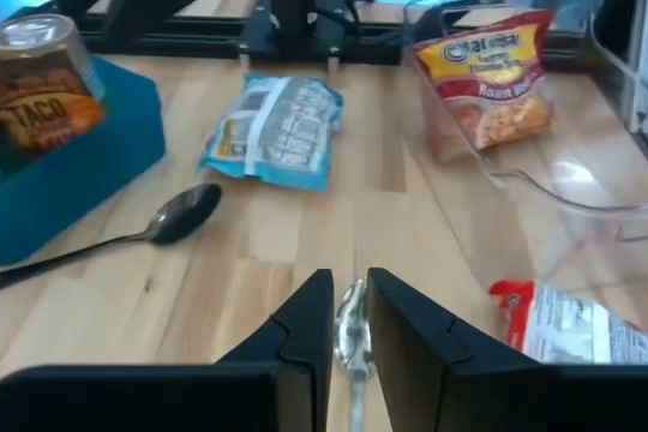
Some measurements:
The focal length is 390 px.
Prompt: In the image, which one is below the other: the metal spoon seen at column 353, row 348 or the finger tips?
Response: The metal spoon seen at column 353, row 348

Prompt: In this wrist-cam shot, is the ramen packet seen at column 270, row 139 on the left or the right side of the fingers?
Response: Left

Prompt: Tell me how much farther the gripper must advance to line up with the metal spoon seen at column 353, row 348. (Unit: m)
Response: 0.096 metres

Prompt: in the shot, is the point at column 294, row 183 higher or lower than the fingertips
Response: Higher

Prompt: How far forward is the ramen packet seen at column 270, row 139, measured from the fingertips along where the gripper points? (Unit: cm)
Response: 23.2 centimetres

